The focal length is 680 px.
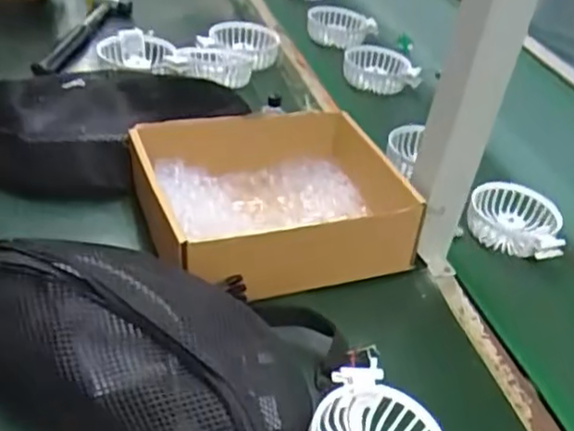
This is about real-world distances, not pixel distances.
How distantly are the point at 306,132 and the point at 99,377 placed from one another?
1.099ft

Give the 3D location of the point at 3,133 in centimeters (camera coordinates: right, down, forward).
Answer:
(-26.0, -7.5, 65.0)

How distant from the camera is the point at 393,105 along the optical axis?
895 millimetres

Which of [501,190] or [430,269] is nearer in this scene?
[430,269]

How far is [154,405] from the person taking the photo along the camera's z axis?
395 mm

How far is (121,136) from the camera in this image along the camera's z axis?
2.050 feet

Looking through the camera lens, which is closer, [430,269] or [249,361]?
[249,361]

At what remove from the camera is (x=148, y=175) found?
21.67 inches

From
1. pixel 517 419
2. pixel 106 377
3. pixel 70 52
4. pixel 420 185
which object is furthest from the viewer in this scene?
pixel 70 52

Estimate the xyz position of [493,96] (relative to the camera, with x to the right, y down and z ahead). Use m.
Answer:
(0.158, -0.090, 0.516)

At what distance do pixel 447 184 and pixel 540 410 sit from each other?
7.58 inches

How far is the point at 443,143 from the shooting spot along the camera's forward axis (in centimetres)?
53.4

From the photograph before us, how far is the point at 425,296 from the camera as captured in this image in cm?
56.5

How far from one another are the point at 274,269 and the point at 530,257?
10.23 inches

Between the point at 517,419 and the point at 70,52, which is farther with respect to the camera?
the point at 70,52

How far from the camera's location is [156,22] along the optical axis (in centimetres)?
98.8

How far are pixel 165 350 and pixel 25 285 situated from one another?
0.324 feet

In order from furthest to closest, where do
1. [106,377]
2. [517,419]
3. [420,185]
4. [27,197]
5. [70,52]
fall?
[70,52]
[27,197]
[420,185]
[517,419]
[106,377]

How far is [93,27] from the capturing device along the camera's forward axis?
2.995 feet

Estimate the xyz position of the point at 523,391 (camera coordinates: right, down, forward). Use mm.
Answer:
(178, 133, 496)

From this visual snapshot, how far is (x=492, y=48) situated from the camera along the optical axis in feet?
1.599

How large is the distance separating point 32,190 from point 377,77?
44.9 centimetres

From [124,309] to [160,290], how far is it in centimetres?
3.9
